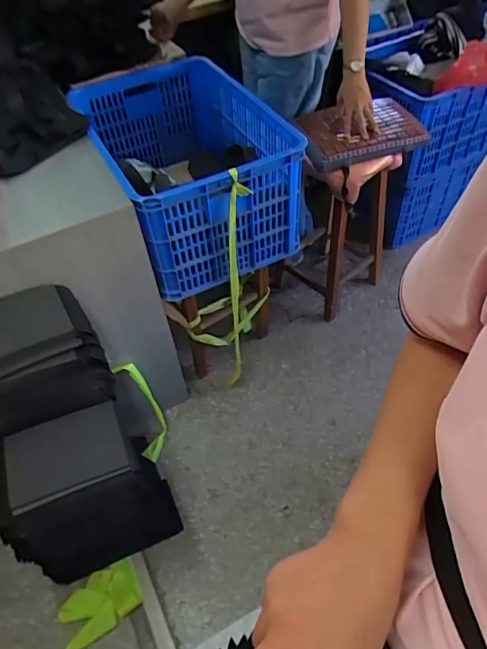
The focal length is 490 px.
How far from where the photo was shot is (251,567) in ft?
3.85

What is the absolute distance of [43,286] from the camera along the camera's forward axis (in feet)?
3.25

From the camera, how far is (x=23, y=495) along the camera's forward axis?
34.23 inches

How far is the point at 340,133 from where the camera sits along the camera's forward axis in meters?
1.26

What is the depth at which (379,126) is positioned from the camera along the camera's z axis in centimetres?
129.6

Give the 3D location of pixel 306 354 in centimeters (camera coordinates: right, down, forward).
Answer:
(20.5, 9.7, 158.0)

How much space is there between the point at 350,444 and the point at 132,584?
0.67m

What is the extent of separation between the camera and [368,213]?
1595 mm

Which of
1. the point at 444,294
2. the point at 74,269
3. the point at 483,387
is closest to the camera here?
the point at 483,387

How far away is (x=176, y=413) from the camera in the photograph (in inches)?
58.23

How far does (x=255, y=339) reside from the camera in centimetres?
161.3

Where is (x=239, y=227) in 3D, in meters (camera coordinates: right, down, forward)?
(-0.010, -0.225, 1.123)

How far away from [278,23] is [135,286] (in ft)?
2.52

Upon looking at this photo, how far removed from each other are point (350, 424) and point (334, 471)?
155 millimetres

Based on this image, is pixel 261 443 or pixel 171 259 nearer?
pixel 171 259

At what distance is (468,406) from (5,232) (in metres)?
0.95

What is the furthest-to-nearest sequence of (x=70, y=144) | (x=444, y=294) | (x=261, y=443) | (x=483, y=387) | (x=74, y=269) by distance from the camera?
(x=261, y=443), (x=70, y=144), (x=74, y=269), (x=444, y=294), (x=483, y=387)

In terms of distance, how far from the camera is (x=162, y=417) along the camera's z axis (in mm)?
1447

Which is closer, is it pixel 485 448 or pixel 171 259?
pixel 485 448

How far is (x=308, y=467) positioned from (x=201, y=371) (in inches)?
18.03

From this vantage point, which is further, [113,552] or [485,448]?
[113,552]

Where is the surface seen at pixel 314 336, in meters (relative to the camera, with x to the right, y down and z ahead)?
(0.239, 0.041, 1.630)

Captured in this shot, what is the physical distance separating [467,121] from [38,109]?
1313 millimetres
